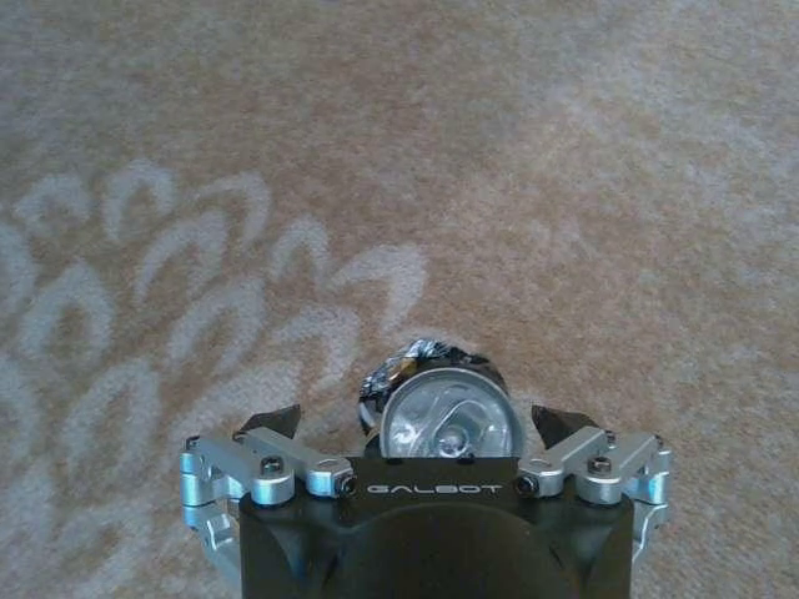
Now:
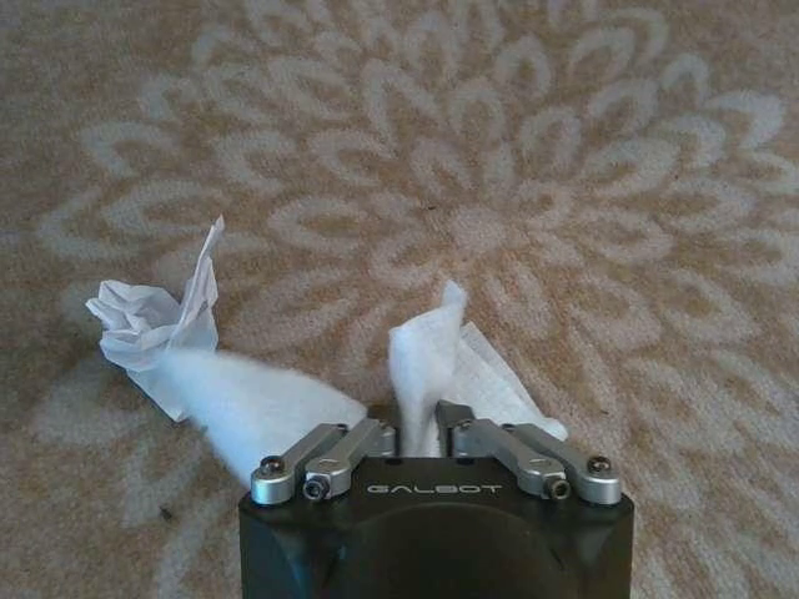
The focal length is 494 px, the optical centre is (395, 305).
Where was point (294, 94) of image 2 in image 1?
out of view
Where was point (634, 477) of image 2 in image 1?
out of view
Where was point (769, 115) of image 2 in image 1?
[409, 272]
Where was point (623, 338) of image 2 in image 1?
out of view
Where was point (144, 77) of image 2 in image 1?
out of view
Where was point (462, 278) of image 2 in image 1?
out of view
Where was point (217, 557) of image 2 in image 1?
out of view
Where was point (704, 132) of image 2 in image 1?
[332, 328]
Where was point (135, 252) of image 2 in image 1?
out of view
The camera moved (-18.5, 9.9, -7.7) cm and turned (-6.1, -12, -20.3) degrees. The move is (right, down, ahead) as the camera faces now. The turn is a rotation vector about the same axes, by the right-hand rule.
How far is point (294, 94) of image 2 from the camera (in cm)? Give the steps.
In image 1: out of view, so can't triangulate
Estimated depth ≈ 31.1 cm
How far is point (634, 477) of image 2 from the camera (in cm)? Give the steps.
In image 1: out of view, so can't triangulate
Estimated depth ≈ 23.6 cm
